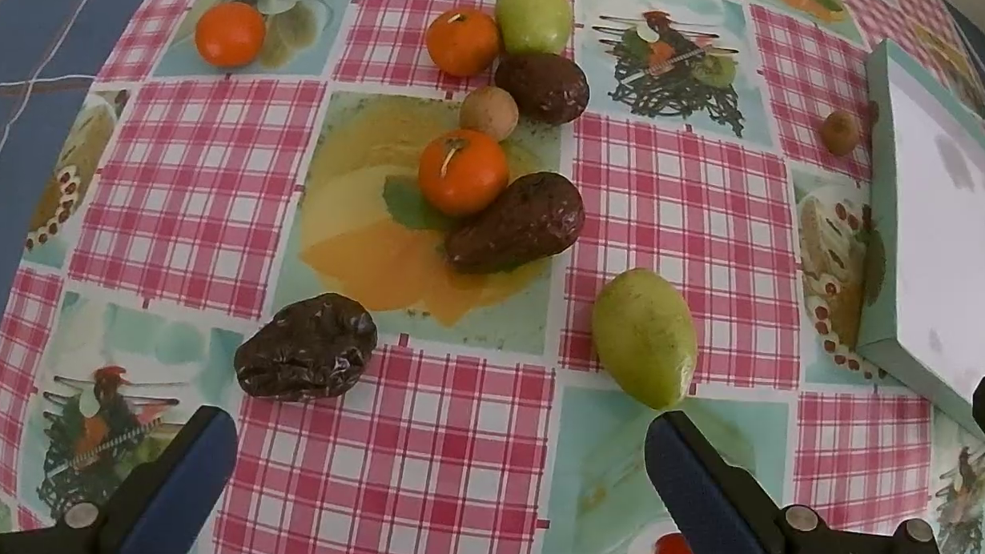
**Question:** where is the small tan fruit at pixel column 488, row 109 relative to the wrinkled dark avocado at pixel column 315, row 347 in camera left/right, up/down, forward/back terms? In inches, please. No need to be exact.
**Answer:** 3 inches to the right, 4 inches up, 1 inch forward

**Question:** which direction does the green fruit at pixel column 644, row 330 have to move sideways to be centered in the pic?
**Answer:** left

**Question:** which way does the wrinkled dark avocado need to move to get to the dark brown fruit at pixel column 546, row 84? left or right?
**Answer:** right

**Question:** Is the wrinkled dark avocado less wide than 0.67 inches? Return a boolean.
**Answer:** false

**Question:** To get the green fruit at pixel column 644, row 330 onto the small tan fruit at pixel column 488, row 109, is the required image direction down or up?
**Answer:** up

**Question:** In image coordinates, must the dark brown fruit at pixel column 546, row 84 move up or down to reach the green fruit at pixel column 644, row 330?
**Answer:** down

